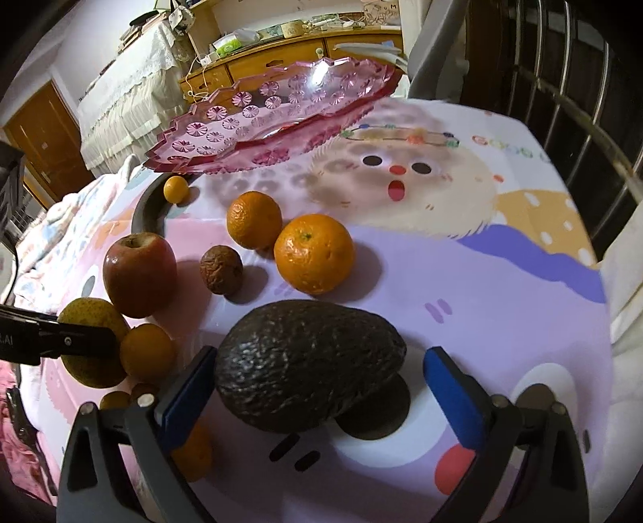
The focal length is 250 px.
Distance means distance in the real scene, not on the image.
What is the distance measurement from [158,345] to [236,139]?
26.2cm

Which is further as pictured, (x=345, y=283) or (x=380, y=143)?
(x=380, y=143)

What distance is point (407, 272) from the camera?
14.4 cm

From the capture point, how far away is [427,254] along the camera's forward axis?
147 millimetres

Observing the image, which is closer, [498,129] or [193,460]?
[193,460]

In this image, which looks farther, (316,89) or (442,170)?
(316,89)

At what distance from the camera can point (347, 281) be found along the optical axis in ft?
0.490

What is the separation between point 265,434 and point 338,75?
376 millimetres

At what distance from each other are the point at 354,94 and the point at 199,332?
0.288 meters

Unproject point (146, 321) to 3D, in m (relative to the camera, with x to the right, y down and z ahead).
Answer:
(-0.149, 0.038, 0.166)

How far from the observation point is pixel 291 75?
0.265 metres

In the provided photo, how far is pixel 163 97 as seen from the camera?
2.921 ft

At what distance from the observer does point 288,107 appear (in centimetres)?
27.7

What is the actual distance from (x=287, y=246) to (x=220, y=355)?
6.7cm

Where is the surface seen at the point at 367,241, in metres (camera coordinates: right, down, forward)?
(0.030, -0.024, 0.161)

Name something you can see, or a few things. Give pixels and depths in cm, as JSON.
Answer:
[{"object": "dark avocado", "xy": [310, 362], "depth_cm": 8.1}]

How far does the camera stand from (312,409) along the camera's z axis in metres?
0.079

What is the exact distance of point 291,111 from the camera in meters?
0.276
